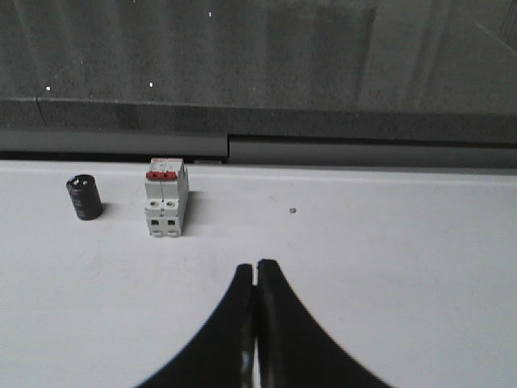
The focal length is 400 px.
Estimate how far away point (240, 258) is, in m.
0.430
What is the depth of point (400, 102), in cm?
51.0
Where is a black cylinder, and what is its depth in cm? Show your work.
Pixel: (81, 186)
Edges: (78, 176), (92, 218)
Span in the image = √((92 − 78)² + (218 − 176)²) = 44 px
Physical span ≈ 5.2 cm
Depth = focal length × physical span ÷ span in the image = 400 × 5.2 ÷ 44 = 47.3 cm
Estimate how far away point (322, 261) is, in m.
0.428
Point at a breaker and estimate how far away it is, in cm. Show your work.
Pixel: (167, 174)
Edges: (167, 158), (167, 235)
Span in the image = 235 − 158 = 77 px
Physical span ≈ 8.6 cm
Depth = focal length × physical span ÷ span in the image = 400 × 8.6 ÷ 77 = 44.7 cm
